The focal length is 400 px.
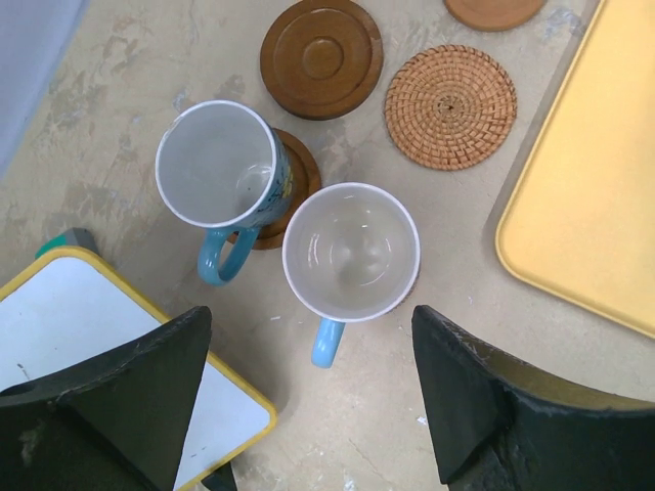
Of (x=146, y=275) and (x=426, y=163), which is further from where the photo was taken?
(x=146, y=275)

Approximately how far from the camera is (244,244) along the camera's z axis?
1.043 ft

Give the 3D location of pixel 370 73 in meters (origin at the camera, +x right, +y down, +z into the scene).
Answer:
(0.033, -0.151, 0.341)

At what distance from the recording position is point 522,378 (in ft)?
0.26

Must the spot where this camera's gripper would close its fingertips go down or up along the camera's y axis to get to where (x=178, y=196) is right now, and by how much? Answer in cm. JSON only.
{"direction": "up", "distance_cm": 6.0}

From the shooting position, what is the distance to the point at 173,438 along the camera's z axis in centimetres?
11.2

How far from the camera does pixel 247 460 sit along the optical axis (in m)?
0.35

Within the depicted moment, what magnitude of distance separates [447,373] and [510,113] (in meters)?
0.29

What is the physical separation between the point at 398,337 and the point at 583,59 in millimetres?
274

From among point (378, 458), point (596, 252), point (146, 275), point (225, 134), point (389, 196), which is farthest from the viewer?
point (146, 275)

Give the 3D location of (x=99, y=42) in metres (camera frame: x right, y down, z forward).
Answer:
(-0.235, -0.209, 0.397)

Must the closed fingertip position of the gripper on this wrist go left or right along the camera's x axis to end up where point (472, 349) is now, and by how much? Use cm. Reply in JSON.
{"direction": "right", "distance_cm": 4.3}

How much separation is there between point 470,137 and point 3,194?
46.4 centimetres

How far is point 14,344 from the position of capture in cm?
25.4

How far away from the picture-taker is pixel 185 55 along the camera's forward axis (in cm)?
38.1

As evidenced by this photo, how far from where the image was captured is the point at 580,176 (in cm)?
31.8

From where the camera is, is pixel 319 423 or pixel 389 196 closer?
pixel 389 196

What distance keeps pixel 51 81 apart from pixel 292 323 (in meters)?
0.35

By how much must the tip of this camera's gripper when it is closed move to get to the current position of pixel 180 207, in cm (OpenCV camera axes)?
(-9.1, -5.2, 11.1)

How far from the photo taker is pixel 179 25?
383mm

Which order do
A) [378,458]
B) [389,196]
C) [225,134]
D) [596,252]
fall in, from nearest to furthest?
[389,196], [225,134], [596,252], [378,458]

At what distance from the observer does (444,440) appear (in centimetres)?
10.9

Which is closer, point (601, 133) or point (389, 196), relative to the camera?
point (389, 196)

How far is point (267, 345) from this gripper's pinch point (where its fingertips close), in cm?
22.2

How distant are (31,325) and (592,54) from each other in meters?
0.46

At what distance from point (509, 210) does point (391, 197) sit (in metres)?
0.14

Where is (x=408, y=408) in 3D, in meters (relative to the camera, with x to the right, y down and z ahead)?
(0.064, 0.135, 0.335)
